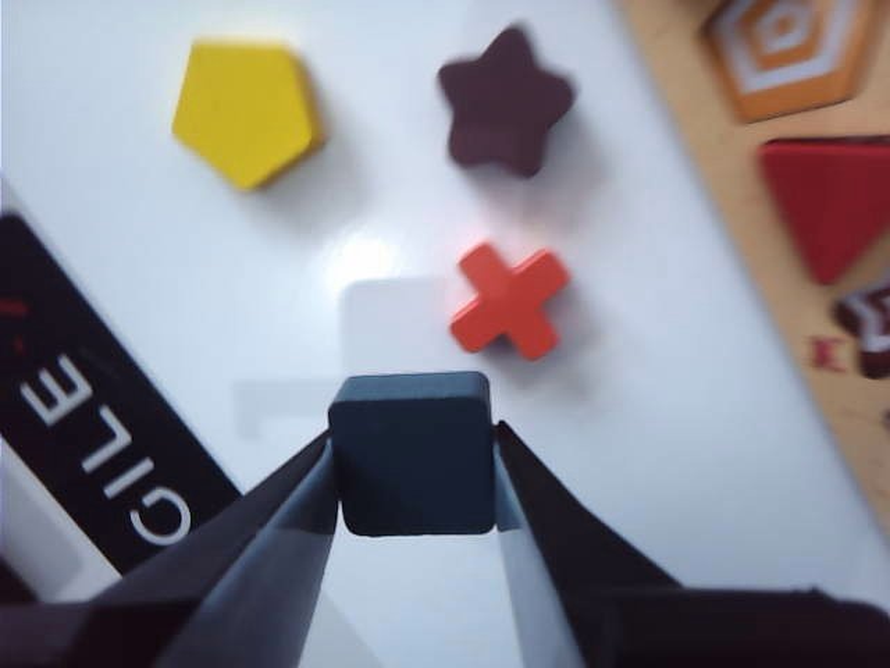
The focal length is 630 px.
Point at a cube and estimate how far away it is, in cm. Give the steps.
Position in the image: (415, 459)
Opposite edges: (409, 373), (414, 534)
Size in pixels = sqrt((414 - 409)^2 + (534 - 373)^2) = 161 px
Physical size ≈ 3.0 cm
Distance from the camera = focal length * physical size / size in pixels = 630 * 3.0 / 161 = 11.7 cm
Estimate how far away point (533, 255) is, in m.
0.173
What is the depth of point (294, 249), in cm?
17.5
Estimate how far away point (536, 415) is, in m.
0.184
